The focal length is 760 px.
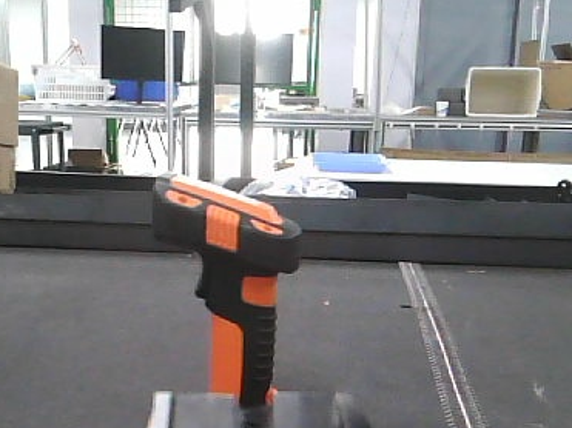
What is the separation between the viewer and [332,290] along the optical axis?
900 mm

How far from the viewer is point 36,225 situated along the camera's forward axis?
1078 mm

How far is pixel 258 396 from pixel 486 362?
26.1 centimetres

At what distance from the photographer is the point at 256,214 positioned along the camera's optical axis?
0.493 m

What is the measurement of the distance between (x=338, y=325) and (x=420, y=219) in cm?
31.1

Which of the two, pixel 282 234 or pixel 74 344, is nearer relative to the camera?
pixel 282 234

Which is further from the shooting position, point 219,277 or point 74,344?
point 74,344

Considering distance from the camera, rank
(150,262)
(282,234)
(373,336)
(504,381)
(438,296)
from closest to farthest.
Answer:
1. (282,234)
2. (504,381)
3. (373,336)
4. (438,296)
5. (150,262)

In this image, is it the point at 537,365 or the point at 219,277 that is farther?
the point at 537,365

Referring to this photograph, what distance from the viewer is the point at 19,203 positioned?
3.536 ft

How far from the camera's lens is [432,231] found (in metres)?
1.041

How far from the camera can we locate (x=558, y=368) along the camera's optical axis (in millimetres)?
682

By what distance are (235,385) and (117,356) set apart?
0.661 ft

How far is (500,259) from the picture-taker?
1038 millimetres

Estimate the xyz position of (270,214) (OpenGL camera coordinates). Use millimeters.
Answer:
(-10, -1, -494)

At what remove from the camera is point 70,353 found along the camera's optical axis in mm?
682

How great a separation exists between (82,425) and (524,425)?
0.323 m

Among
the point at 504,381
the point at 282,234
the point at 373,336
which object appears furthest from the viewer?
the point at 373,336

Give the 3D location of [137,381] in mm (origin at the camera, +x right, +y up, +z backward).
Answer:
(-122, -139, -626)

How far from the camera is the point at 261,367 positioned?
512mm

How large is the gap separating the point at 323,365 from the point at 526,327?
239mm

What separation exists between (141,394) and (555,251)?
0.648 m

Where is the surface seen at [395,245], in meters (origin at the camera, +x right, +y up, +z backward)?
(0.149, -0.044, -1.047)
